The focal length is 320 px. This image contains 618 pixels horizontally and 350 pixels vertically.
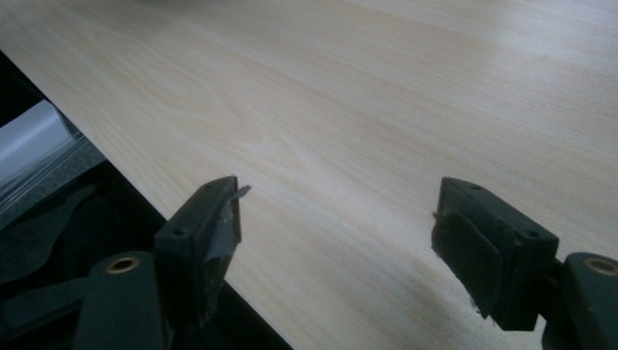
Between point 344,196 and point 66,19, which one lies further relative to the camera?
point 66,19

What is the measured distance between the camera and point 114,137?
0.201 meters

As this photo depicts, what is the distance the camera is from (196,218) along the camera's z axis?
70 millimetres

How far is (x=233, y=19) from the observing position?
246 mm

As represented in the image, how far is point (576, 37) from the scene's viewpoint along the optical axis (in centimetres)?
17.3

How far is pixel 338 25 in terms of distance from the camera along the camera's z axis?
0.218 metres

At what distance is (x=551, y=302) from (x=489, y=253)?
1.4 cm

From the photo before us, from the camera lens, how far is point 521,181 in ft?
0.449

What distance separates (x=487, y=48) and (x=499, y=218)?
0.491 feet

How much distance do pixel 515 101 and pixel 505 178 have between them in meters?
0.047

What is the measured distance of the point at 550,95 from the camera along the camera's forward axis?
0.516 ft

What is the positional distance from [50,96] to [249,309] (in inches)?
9.13

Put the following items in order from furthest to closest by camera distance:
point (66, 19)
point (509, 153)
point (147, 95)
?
point (66, 19)
point (147, 95)
point (509, 153)

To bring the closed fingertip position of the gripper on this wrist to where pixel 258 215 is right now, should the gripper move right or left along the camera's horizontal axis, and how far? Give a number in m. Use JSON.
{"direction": "left", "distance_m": 0.033}

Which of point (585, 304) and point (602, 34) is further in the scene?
point (602, 34)

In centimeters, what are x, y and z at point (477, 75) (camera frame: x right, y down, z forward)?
(9.3, -5.5, 17.3)

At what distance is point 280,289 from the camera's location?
13.2cm

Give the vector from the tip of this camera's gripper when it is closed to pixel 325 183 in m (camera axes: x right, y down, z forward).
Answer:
(0.000, -0.003, 0.042)

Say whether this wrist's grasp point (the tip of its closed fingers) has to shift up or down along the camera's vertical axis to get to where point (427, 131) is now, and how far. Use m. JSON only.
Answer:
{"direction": "up", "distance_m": 0.028}

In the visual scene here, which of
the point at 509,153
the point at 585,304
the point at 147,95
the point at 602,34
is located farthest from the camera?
the point at 147,95

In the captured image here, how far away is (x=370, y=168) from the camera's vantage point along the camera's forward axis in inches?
6.08

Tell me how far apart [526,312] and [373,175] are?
8.9 centimetres

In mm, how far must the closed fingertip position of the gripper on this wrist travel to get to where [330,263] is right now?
38

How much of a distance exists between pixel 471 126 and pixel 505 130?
15 millimetres

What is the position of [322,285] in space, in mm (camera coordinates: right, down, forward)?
(6, 45, 130)

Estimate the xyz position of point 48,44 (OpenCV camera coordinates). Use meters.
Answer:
(-0.231, -0.116, 0.280)

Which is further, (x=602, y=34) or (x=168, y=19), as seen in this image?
(x=168, y=19)
